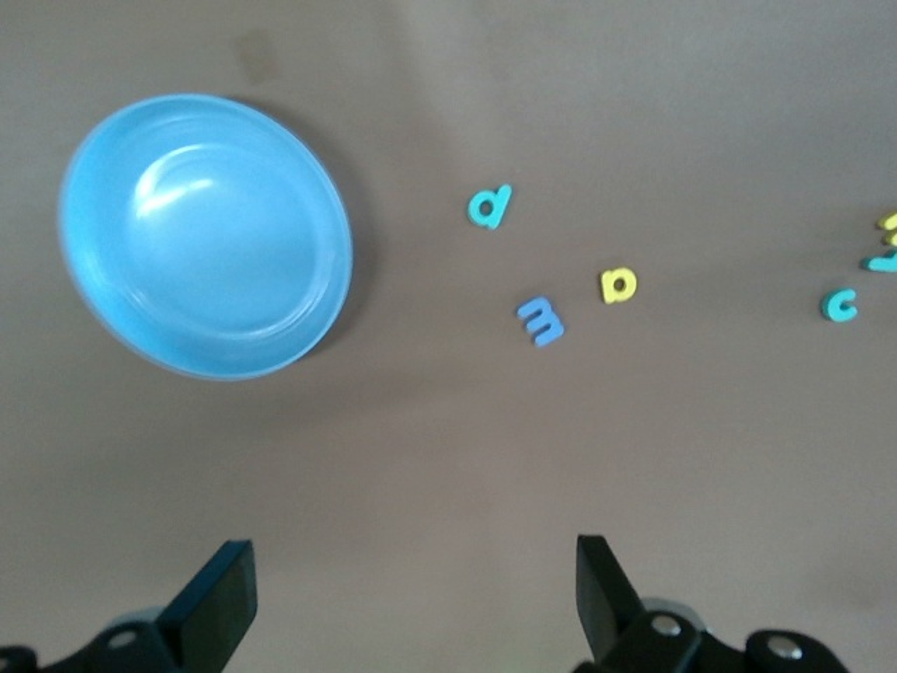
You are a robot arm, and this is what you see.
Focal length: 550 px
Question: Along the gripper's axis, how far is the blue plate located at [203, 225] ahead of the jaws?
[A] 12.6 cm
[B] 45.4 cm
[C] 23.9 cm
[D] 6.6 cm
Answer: C

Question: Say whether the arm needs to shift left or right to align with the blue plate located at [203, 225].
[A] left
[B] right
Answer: A

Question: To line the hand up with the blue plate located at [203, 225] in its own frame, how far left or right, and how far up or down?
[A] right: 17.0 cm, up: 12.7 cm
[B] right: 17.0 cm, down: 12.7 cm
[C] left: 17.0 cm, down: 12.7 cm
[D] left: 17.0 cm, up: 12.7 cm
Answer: D

